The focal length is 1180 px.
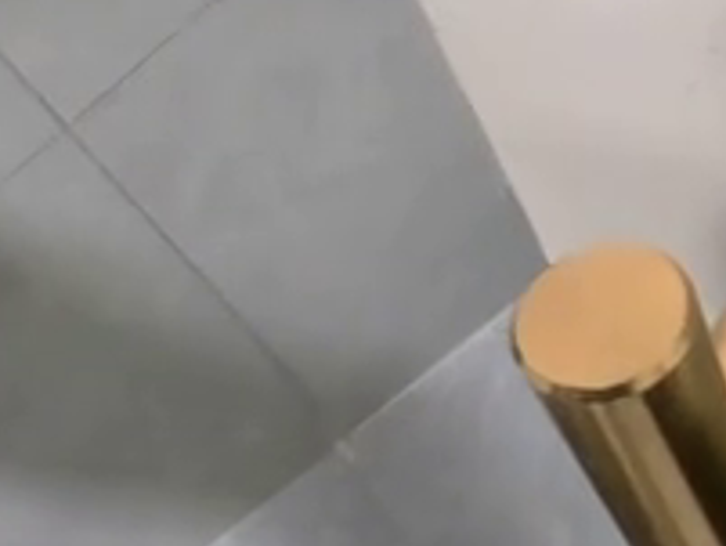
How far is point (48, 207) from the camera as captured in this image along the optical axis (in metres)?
0.67

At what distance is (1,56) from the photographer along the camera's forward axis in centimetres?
59.5

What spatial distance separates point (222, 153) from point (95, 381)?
7.24 inches

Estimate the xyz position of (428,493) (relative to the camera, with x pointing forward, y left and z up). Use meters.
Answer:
(0.880, -0.046, -0.163)

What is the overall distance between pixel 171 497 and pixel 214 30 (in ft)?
1.25

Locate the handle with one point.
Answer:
(706, 526)

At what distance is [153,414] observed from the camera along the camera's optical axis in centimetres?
80.7

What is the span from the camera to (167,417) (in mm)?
817

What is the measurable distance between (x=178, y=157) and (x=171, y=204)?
33 mm

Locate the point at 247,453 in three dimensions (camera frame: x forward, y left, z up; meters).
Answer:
(0.877, 0.087, -0.136)

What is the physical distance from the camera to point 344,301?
819mm

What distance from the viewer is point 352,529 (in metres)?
0.89

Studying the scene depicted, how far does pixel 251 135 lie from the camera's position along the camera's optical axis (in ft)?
2.29

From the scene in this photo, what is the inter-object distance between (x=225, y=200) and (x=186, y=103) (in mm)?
77

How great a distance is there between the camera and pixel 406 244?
81.2cm
